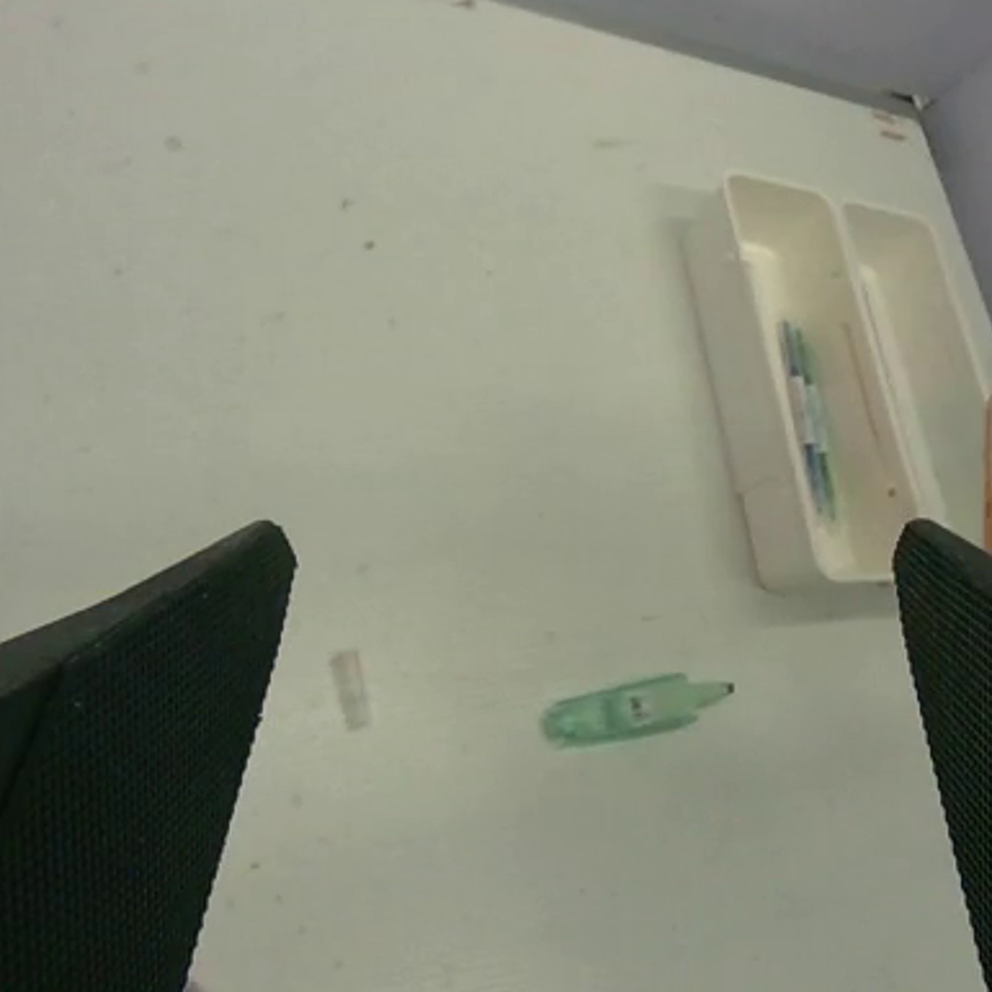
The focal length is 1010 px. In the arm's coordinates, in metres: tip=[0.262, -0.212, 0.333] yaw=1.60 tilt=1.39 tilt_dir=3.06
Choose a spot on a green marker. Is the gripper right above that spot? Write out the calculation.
Green marker: at (653, 707)
Going straight down, the gripper lands at: (192, 853)
Offset right in the image ≈ 0.203 m
Offset up in the image ≈ 0.080 m
Image right, in the arm's axes = (cos(yaw), sin(yaw)) = (cos(1.60), sin(1.60)) = (-0.029, 1.000)
Image up, in the arm's axes = (-sin(yaw), cos(yaw)) = (-1.000, -0.029)
Move = offset right × image right + offset up × image up = 0.203 × (-0.029, 1.000) + 0.080 × (-1.000, -0.029) = (-0.086, 0.201) m
New position = tip + move = (0.262, -0.212) + (-0.086, 0.201) = (0.176, -0.011) m
Distance to move = √((-0.086)² + 0.201²) = 0.219 m
Lined up (within 0.02 m)? 0.219 ≥ 0.02, so no
